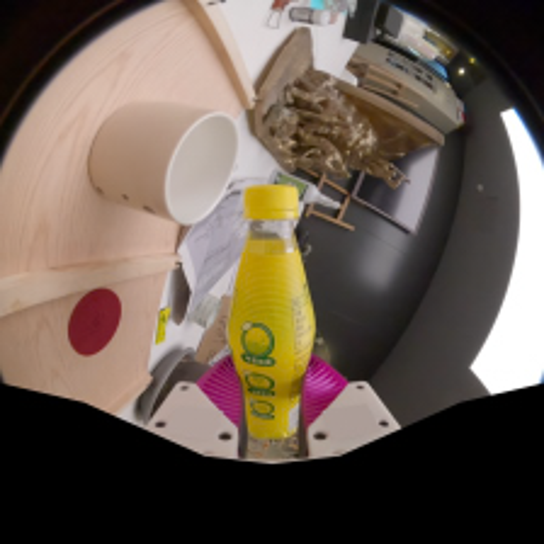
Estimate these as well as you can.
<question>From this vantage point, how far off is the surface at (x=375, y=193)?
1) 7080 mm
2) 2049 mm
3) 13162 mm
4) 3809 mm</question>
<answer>2</answer>
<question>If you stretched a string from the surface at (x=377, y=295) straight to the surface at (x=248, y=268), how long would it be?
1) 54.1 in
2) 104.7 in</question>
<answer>2</answer>
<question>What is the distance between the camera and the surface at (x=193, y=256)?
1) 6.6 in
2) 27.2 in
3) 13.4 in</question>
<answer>3</answer>
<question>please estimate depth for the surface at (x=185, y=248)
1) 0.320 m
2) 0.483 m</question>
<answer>1</answer>
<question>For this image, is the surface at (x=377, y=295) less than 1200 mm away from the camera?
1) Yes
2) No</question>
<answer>2</answer>
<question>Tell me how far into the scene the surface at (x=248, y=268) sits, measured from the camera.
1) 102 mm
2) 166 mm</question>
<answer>1</answer>
